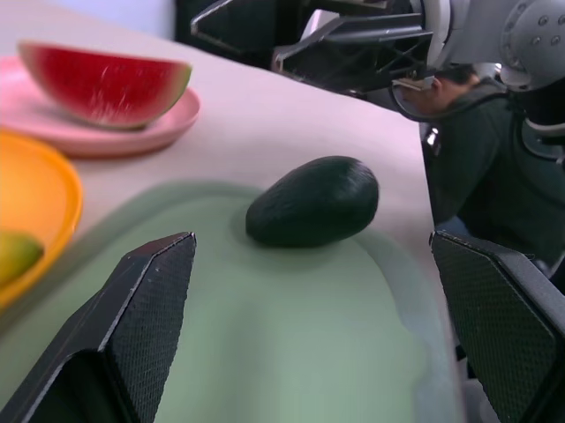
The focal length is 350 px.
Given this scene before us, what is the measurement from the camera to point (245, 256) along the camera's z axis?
0.215 m

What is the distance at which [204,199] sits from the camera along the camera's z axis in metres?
0.252

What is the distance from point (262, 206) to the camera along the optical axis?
21.7 cm

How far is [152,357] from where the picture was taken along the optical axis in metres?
0.070

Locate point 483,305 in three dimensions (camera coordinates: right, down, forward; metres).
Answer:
(0.044, 0.020, 0.076)

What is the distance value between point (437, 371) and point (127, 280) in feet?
0.554

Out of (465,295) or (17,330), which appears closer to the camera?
(465,295)

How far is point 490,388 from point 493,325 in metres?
0.014

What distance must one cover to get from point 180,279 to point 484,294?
7.1 cm

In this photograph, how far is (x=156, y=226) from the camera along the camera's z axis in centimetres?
21.6

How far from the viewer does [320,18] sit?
19.7 centimetres

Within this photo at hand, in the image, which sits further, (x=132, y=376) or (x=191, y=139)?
(x=191, y=139)

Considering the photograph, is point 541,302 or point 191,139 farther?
point 191,139

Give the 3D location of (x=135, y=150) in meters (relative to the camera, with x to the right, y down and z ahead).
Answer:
(-0.115, -0.051, 0.271)

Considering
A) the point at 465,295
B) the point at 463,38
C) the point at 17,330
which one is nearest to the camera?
the point at 465,295

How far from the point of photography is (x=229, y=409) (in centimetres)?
13.8

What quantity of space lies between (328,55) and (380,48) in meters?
0.023

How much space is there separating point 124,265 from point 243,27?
15.7 cm

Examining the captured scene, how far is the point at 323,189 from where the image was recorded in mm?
206

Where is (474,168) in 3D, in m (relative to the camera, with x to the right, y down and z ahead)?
(0.427, -0.102, 0.767)

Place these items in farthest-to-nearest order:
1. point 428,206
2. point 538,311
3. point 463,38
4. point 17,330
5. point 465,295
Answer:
point 428,206
point 463,38
point 17,330
point 465,295
point 538,311

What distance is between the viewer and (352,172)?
0.216 m
